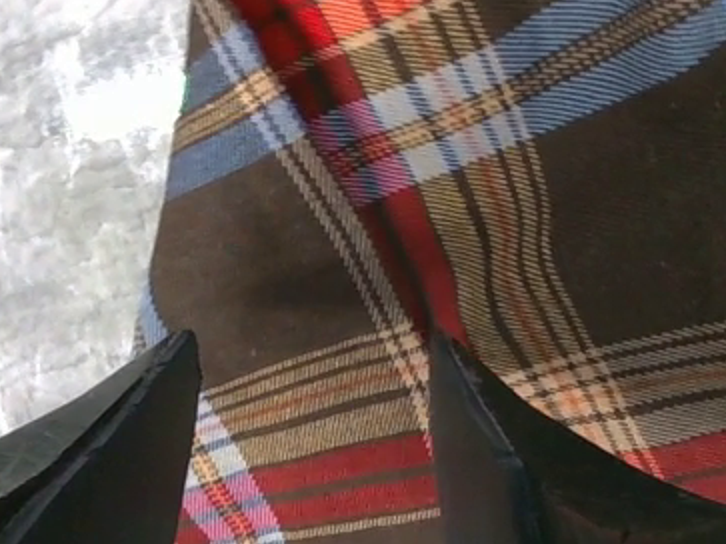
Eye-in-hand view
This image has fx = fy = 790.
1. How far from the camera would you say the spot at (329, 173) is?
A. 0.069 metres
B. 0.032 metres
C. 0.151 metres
C
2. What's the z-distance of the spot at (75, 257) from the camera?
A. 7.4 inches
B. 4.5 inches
A
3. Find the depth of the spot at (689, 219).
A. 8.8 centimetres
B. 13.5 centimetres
B
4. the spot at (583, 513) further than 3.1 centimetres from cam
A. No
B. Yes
B
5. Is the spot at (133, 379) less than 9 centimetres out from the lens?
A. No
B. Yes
A
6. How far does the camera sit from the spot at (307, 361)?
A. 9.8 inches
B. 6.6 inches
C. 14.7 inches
B
